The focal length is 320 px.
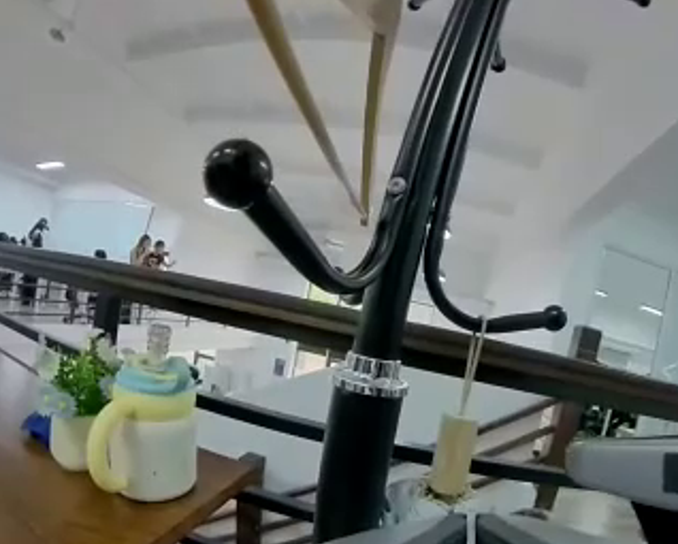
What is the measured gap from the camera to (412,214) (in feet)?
0.701

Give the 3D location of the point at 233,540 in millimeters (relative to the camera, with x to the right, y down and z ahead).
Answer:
(-1000, 1935, 2068)

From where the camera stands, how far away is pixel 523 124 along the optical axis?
10.425 feet

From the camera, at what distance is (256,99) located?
13.724 ft

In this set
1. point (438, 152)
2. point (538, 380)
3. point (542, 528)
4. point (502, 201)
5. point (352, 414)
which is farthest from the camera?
point (502, 201)

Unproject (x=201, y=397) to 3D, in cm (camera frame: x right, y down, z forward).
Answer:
(-29.8, 24.1, 66.7)

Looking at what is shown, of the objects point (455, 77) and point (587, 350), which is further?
point (587, 350)

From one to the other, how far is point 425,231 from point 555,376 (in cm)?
43.7

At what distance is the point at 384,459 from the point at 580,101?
374.8cm

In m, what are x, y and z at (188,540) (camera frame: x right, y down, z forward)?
(-0.414, 0.576, 0.623)

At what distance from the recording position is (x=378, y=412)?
0.197 metres

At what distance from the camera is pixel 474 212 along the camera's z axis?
4.372 metres

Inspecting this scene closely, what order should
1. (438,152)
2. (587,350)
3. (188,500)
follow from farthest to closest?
(587,350), (188,500), (438,152)

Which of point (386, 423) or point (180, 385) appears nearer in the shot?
point (386, 423)

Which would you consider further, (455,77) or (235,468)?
(235,468)

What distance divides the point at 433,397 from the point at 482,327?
1.865 m

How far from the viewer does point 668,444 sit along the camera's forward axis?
73 mm

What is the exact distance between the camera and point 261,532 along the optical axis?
6.716ft

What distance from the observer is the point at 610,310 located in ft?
7.907

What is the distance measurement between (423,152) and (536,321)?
14.9 cm

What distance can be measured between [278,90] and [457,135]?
4.340 meters

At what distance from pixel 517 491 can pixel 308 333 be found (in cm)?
194.8

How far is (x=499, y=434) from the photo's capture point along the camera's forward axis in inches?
64.19
